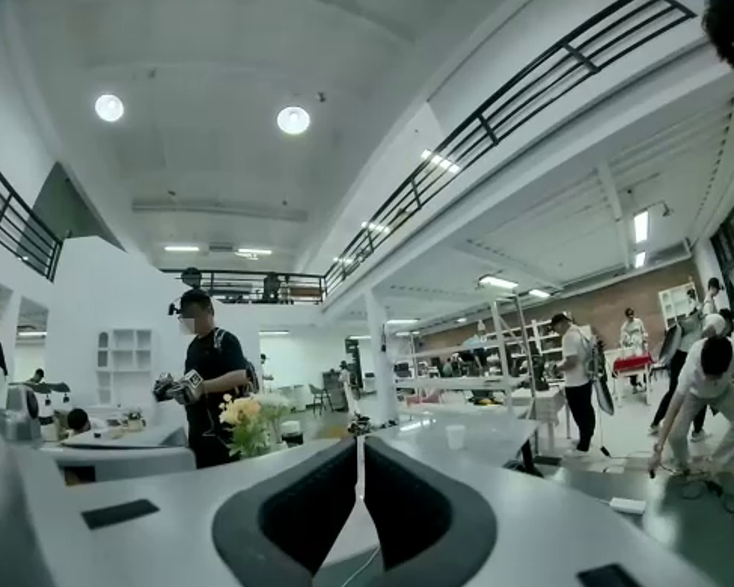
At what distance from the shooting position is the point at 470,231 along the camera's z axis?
2.47 meters

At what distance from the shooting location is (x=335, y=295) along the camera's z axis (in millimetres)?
5075

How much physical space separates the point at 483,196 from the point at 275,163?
4673mm

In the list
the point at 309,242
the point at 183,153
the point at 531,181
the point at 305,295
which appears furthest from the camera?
the point at 309,242

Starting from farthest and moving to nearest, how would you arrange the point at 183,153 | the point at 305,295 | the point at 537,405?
the point at 305,295, the point at 183,153, the point at 537,405

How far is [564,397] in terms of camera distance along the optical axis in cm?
198.8

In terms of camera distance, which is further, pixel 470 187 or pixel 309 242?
pixel 309 242

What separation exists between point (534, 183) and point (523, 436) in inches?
78.12

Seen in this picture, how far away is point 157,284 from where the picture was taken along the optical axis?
112.63 inches

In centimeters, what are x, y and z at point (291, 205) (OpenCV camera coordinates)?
(-212.9, -255.0, 627.5)

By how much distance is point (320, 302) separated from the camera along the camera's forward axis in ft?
19.91

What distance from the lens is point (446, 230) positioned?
252.4 centimetres

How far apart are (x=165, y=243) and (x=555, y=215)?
926.0cm

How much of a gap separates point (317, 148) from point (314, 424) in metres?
5.86

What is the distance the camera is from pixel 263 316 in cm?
512.1

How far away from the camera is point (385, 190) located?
5379mm

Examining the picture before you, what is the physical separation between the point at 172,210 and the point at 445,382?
7.48 meters

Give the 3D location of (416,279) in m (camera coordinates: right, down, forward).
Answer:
(0.986, -0.278, 4.501)

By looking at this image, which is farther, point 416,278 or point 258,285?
point 258,285

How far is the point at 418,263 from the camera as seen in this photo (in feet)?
10.47

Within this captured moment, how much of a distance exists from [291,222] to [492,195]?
5992 mm

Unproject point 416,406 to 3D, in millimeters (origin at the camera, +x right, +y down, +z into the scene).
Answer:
(887, 1954, 3613)

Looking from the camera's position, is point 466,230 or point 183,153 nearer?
point 466,230
